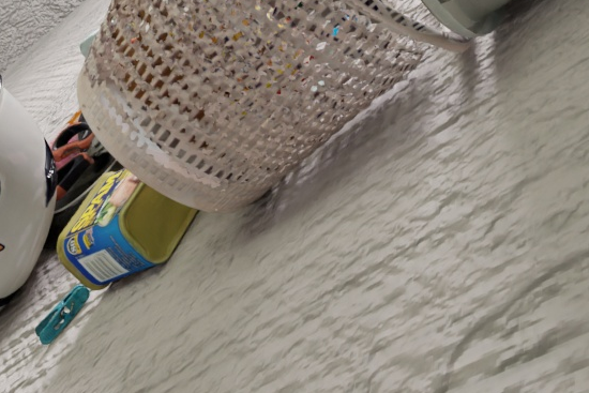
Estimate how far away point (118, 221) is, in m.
0.731
